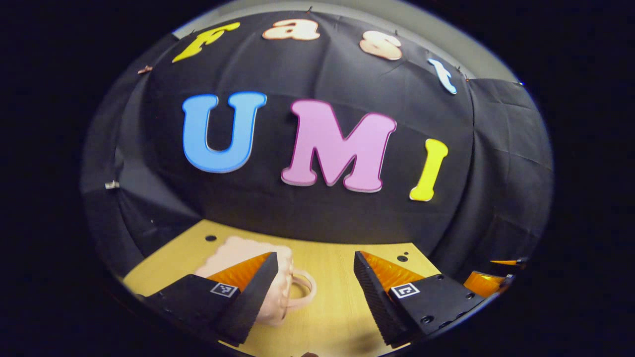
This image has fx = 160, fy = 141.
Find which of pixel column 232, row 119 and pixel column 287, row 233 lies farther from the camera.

pixel column 287, row 233

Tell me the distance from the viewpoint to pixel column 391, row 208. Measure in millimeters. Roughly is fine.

596 mm

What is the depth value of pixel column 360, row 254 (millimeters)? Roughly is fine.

127 mm

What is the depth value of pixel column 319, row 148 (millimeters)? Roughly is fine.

493 mm

